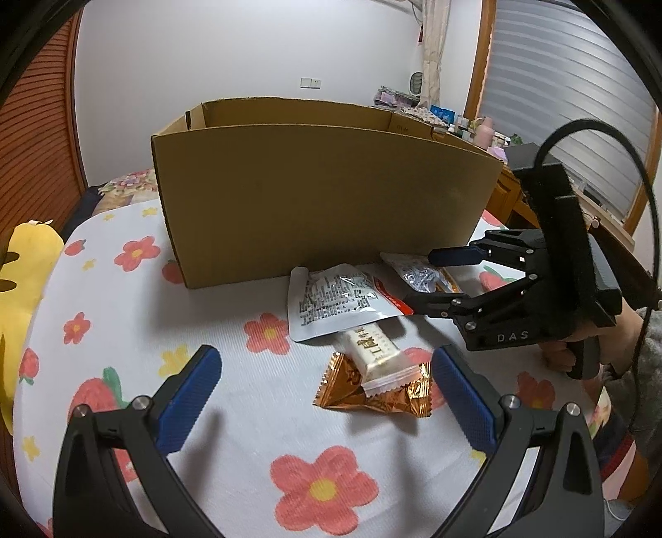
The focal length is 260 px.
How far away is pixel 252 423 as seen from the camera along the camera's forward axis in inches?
4.71

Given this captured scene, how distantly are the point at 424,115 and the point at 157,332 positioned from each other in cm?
211.7

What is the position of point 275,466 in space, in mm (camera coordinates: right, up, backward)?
(-28, -100, -103)

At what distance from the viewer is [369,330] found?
0.499 ft

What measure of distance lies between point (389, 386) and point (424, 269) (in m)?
0.135

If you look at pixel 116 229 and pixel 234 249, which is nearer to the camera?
pixel 234 249

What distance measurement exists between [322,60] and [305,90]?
11.93 inches

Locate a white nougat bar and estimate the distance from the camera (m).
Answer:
(372, 352), 0.130 m

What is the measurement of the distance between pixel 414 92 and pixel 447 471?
2585 mm

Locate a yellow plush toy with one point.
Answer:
(21, 298)

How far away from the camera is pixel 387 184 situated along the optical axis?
176 millimetres

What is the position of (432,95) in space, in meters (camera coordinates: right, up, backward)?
(0.847, 1.466, -1.574)

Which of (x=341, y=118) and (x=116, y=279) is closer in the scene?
(x=116, y=279)

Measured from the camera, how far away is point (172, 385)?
74 mm

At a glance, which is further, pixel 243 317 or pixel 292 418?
pixel 243 317

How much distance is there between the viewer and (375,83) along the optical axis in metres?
1.771

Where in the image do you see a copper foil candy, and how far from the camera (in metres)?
(371, 390), 0.113 metres

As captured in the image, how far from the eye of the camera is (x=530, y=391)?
0.145 metres

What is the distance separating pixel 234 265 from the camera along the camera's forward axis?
0.183m

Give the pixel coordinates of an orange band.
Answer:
(422, 273)

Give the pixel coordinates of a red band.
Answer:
(395, 301)

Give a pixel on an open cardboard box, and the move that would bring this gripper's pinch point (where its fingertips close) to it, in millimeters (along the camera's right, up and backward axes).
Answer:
(323, 199), offset (-4, 86, -37)

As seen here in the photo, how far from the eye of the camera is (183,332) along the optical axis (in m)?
0.155
